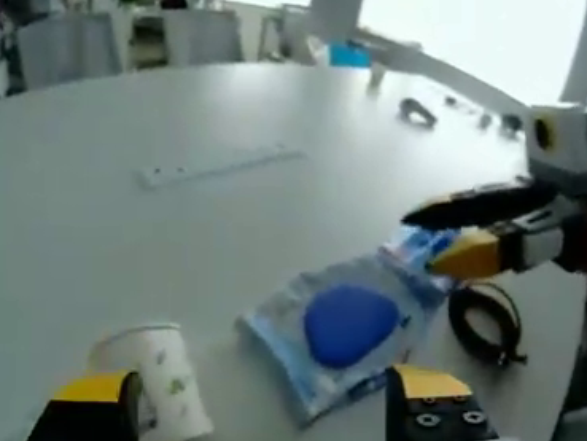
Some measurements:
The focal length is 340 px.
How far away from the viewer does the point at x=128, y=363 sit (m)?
0.181 m
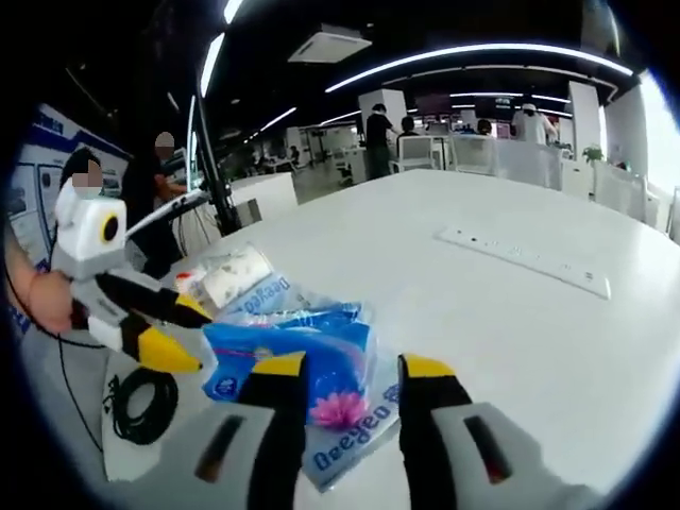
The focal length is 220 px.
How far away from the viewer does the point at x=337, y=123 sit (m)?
5.101 m
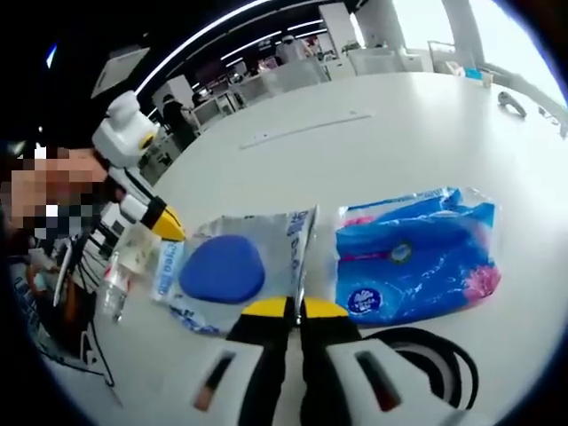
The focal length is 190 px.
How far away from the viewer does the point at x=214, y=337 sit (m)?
0.130 m
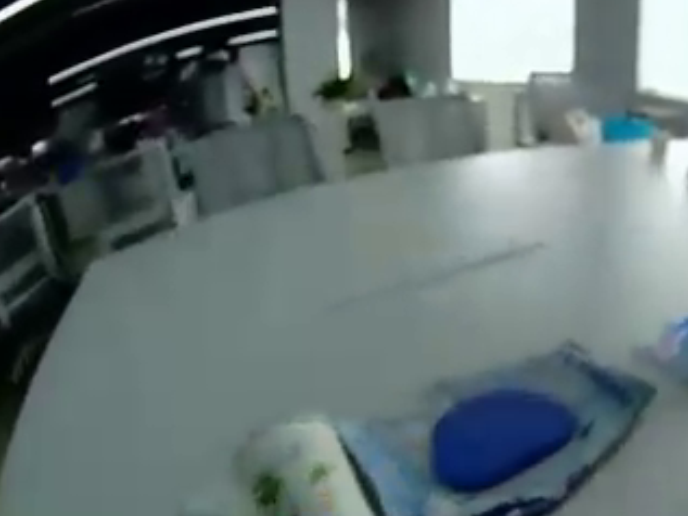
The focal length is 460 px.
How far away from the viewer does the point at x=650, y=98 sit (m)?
2.253 m
